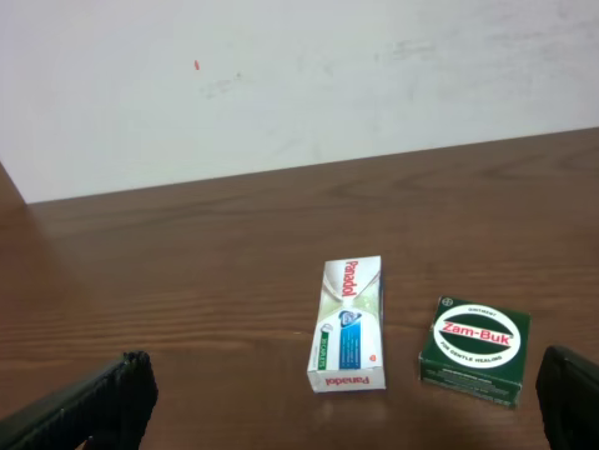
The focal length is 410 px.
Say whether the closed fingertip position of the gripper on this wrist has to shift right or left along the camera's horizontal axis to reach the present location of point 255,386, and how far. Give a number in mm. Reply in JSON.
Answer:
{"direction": "left", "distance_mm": 39}

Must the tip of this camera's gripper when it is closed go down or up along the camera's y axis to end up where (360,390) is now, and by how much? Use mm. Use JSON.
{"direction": "down", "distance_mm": 79}

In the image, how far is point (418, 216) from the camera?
0.442 metres

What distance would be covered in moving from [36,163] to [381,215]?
0.546 m

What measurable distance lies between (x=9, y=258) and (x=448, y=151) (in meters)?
0.601

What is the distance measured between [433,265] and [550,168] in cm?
24.1

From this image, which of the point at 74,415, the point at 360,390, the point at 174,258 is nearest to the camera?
the point at 74,415

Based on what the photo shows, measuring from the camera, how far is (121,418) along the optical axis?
0.086 m

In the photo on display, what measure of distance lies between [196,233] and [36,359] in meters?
0.203

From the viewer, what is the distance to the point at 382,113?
56.9 cm

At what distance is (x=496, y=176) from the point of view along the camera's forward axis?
0.483 m

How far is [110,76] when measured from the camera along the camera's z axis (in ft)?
1.909

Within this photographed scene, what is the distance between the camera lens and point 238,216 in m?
0.523

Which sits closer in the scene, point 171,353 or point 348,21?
point 171,353

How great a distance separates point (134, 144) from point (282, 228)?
0.301 meters

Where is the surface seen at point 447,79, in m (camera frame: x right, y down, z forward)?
(0.202, -0.198, 0.536)

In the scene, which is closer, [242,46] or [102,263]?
[102,263]

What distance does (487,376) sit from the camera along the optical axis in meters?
0.238

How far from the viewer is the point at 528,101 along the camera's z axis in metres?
0.537

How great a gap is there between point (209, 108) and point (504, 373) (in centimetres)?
50.5

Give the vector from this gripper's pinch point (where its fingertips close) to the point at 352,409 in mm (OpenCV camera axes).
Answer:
(28, 88, 169)

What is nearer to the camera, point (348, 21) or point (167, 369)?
point (167, 369)

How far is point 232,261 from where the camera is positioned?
440 mm

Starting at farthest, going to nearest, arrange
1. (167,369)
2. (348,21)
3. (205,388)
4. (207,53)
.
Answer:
(207,53), (348,21), (167,369), (205,388)

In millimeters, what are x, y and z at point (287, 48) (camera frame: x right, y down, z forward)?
(-15, -233, 538)

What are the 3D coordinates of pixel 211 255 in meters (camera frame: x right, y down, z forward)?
(-0.096, 0.034, 0.458)

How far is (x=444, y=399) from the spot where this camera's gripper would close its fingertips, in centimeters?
19.8
